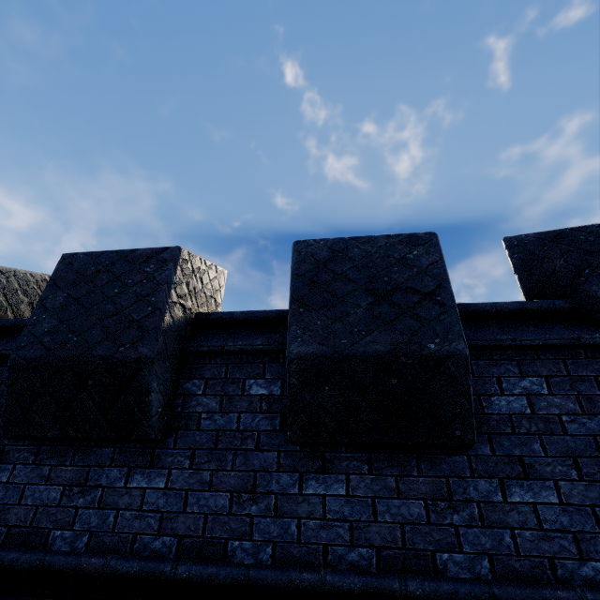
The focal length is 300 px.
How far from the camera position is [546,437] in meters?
2.32

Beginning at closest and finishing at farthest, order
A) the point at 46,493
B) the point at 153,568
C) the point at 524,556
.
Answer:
the point at 524,556 → the point at 153,568 → the point at 46,493

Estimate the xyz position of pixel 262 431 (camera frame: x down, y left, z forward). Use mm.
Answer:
(1137, 320, 2590)

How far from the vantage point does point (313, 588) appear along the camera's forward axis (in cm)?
203

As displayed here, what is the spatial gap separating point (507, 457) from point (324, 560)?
61.4 inches

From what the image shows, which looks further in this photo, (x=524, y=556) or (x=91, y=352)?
(x=91, y=352)

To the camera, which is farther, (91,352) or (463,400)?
(91,352)

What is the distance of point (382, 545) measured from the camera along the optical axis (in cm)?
213

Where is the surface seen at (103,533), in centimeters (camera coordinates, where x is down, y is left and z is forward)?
(185, 155, 238)

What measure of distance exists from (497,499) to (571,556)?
19.1 inches

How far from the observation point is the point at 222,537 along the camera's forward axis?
2.27 metres

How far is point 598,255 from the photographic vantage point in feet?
9.20

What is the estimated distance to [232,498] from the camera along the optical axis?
7.82 ft

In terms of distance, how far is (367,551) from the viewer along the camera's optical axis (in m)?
2.13

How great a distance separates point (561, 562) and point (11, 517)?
4.17 meters

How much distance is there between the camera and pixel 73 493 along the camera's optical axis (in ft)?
8.34

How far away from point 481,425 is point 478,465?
0.30 meters

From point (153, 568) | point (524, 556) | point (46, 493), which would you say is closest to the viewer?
point (524, 556)

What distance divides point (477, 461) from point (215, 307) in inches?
122

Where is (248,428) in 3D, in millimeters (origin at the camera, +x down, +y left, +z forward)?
(1124, 445, 2615)

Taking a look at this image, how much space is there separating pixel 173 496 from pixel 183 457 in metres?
0.28

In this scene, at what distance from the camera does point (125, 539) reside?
2340mm

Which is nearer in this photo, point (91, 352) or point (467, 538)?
point (467, 538)
